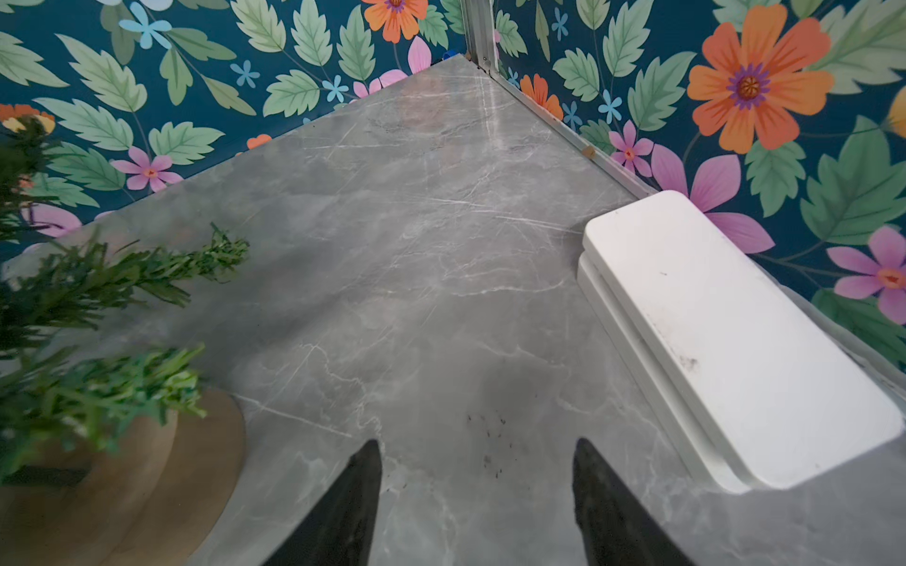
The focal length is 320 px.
axial distance tip to the white flat box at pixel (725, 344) (centimeters) = 6
sideways offset of the white flat box from fingertips (centimeters; use signs: + is right) = 12
